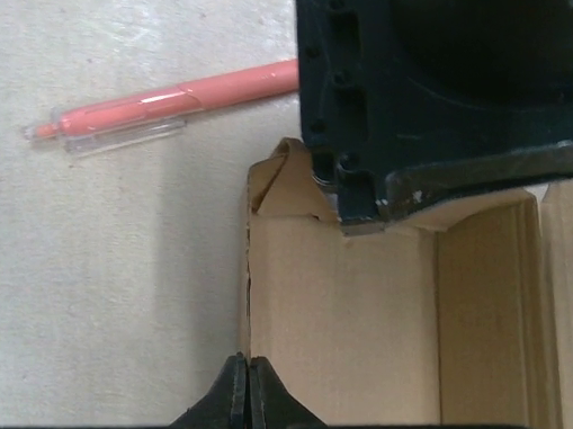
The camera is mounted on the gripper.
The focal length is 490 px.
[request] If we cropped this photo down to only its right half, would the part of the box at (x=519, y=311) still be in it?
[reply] Yes
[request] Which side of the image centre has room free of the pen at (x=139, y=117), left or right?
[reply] Right
